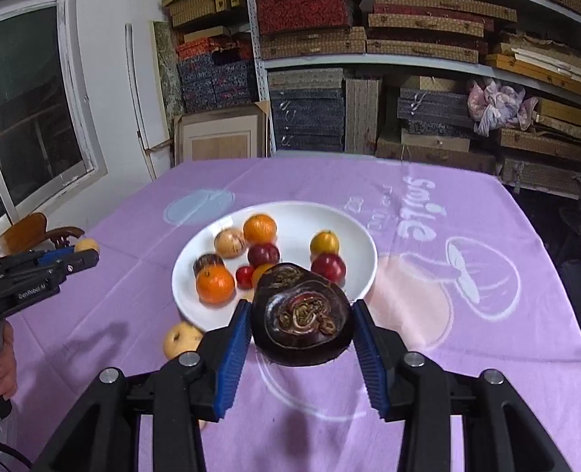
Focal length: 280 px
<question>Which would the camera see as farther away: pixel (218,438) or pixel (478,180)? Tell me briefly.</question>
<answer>Pixel (478,180) is the farther one.</answer>
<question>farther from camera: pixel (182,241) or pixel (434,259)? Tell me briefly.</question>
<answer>Farther: pixel (182,241)</answer>
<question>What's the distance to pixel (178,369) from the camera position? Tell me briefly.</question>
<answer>Somewhere near 6.8 centimetres.</answer>
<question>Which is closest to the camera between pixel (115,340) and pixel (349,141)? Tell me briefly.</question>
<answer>That's pixel (115,340).</answer>
